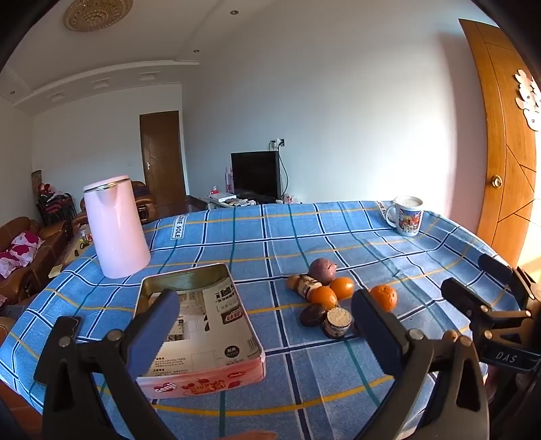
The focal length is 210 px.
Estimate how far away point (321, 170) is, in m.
1.57
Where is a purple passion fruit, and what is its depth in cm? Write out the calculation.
Pixel: (323, 271)
Edge pixels: (311, 262), (335, 278)
Apparent span = √((335 - 311)² + (278 - 262)²) = 29 px
Real span ≈ 4.7 cm
Depth = focal length · real span / apparent span = 210 · 4.7 / 29 = 34.0 cm
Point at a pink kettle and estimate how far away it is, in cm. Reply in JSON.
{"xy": [115, 227], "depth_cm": 35.0}
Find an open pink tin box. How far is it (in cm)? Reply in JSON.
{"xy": [203, 332], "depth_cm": 25.2}
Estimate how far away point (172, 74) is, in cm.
285.8
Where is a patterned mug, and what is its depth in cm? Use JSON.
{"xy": [407, 215], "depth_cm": 46.5}
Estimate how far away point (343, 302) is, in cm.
29.4
